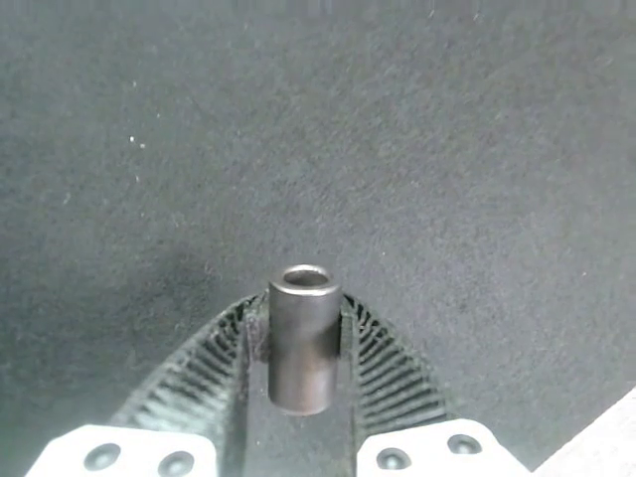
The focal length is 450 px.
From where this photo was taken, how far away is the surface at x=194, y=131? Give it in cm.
about 17.1 centimetres
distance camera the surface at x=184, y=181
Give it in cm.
about 17.0 centimetres
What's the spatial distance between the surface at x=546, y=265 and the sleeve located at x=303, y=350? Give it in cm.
about 13.8 centimetres
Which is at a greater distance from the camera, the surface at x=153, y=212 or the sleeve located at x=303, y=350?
the surface at x=153, y=212
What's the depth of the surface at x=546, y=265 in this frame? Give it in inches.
about 8.0 inches
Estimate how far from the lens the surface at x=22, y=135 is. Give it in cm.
about 15.7 centimetres
